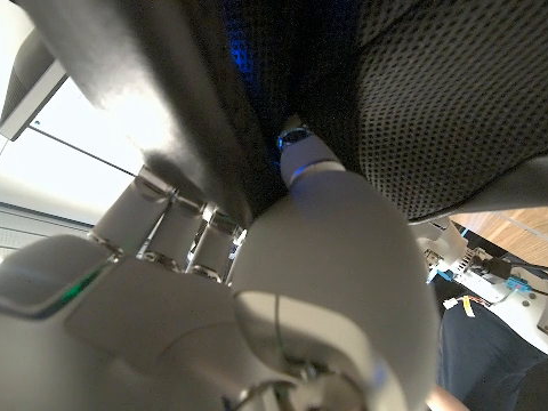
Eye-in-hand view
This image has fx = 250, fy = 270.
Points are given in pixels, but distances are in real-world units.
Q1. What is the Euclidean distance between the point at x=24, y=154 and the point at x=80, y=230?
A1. about 0.7 meters

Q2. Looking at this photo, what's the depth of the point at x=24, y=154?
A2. about 1.6 meters

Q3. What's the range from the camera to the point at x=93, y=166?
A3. about 2.0 meters

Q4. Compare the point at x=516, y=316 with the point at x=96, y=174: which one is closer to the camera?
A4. the point at x=516, y=316

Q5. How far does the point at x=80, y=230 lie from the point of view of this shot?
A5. about 2.1 meters

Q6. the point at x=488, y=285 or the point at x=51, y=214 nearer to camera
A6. the point at x=488, y=285

